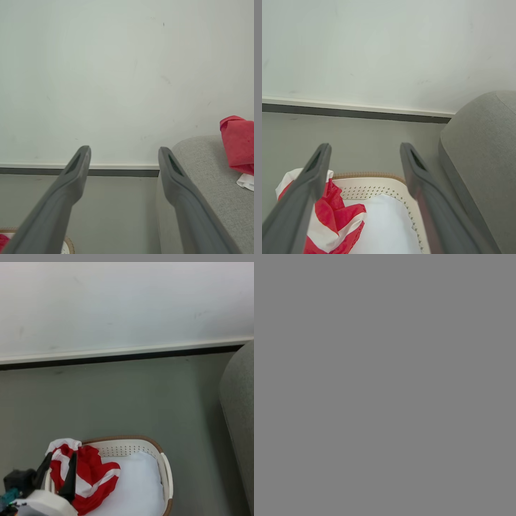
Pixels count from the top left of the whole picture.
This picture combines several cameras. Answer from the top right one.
Tell me the distance between the cream basket at pixel x=375, y=191 and the grey seat at pixel x=506, y=159. Report lengths in m. Just the number.
0.326
does the camera sit more than 0.8 metres from the grey seat at pixel x=506, y=159
True or false?
False.
Please report the distance between the lens and the surface at x=412, y=127. Report lengths in m. Just the number.
0.847
Report the depth value at the cream basket at pixel x=375, y=191. Report lengths in m. Just the number.
0.445
